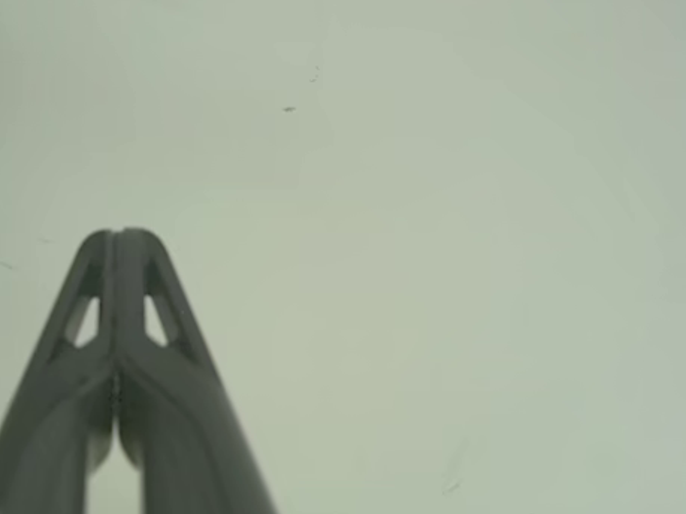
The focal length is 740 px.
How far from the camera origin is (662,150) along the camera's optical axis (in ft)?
2.086

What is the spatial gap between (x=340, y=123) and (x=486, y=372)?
283 mm

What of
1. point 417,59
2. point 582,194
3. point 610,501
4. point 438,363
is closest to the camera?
point 417,59

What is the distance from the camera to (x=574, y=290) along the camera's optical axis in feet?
2.301

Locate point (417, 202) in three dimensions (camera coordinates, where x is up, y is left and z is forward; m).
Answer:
(0.045, -0.057, 0.640)

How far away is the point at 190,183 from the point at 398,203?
0.559 ft

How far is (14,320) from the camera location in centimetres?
66.7

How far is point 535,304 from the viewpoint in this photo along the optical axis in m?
0.706

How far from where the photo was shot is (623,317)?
724 mm

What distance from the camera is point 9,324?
0.671 metres

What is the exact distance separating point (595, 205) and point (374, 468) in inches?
12.60

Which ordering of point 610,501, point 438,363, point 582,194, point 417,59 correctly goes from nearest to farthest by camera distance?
point 417,59 → point 582,194 → point 438,363 → point 610,501

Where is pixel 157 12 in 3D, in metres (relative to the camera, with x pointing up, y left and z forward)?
(0.182, 0.133, 0.520)

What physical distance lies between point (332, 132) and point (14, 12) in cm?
26.8

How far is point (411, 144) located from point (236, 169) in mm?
138

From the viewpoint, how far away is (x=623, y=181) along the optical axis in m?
0.647

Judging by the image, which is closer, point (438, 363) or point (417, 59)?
point (417, 59)

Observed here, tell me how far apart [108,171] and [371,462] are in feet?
1.271

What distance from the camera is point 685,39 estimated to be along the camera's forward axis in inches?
23.10

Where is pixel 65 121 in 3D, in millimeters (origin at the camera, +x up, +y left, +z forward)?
(108, 220, 555)

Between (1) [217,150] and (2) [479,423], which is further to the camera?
(2) [479,423]

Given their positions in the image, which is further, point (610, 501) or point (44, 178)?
point (610, 501)

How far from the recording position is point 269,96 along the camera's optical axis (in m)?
0.573
